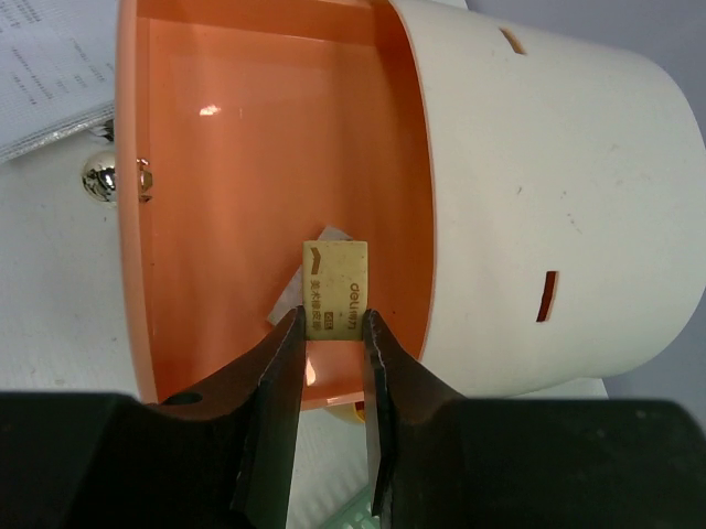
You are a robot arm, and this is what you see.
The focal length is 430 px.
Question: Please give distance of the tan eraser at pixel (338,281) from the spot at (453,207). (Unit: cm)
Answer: ~4.9 centimetres.

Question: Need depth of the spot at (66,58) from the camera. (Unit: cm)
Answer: ~33.1 centimetres.

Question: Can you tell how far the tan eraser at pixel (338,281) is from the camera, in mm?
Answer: ~142 millimetres.

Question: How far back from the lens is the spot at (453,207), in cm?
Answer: ~15.2 centimetres.

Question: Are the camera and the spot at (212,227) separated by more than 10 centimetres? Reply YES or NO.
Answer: YES.

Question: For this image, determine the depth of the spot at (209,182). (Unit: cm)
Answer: ~19.5 centimetres.

